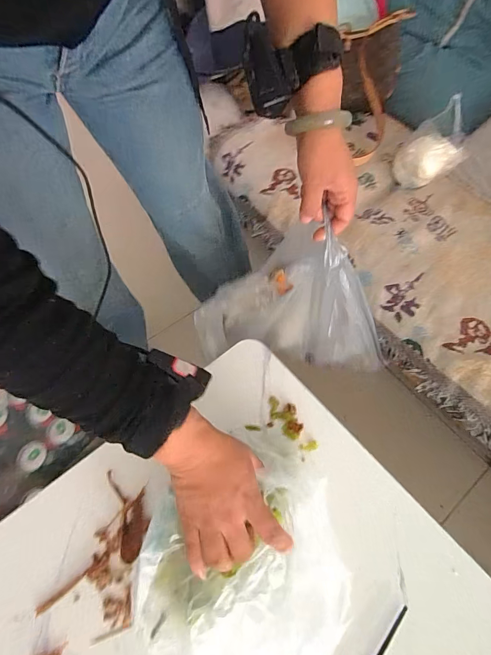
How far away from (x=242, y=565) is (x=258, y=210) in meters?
0.677

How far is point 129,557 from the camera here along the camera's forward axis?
1.361 feet

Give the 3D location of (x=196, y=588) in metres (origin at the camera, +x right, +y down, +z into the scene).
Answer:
(-0.045, 0.241, 0.337)

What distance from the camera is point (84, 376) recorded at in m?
0.275

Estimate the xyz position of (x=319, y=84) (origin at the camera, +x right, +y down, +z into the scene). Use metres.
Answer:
(0.072, -0.237, 0.343)

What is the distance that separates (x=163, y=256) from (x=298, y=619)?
1.054 meters

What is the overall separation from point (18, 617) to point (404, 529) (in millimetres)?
444

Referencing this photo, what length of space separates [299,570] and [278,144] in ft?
2.763

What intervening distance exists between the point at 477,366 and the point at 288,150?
0.624 m

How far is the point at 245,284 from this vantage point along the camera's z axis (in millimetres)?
629

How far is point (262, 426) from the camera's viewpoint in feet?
1.620

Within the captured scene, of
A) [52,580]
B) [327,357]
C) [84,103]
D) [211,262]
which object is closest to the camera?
[52,580]

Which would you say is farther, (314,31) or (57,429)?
(57,429)

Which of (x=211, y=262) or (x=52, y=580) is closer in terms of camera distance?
(x=52, y=580)

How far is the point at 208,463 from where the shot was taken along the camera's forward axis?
342 millimetres

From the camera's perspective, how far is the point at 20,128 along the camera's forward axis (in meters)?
0.415

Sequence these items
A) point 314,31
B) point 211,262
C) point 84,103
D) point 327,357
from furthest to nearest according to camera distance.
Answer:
point 211,262, point 327,357, point 84,103, point 314,31

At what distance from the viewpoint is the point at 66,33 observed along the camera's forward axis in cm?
35.8

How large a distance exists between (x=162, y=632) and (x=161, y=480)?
0.494 ft

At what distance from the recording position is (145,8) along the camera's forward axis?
16.55 inches

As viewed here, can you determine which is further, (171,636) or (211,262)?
(211,262)

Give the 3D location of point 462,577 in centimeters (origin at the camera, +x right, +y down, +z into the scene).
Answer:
(25.3, 28.8, 41.5)

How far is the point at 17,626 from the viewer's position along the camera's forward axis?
0.392 m
